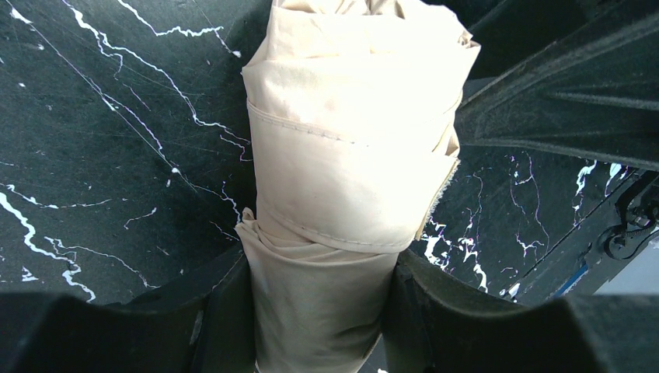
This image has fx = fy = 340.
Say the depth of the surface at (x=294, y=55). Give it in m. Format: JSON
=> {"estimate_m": 0.084}
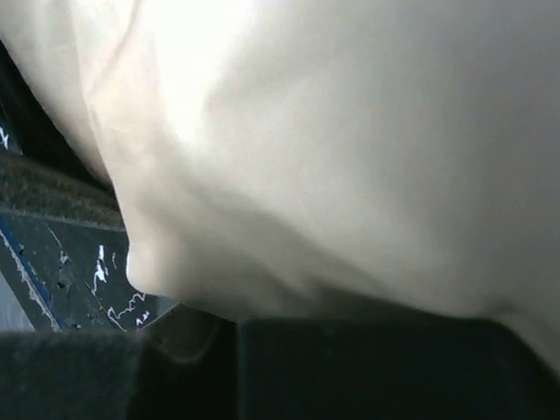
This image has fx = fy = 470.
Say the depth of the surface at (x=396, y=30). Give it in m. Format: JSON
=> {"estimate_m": 0.059}
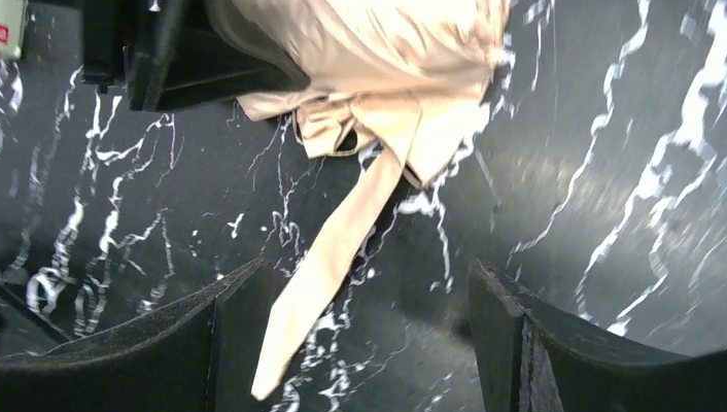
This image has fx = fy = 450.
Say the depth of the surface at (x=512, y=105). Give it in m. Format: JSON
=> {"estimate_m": 0.221}
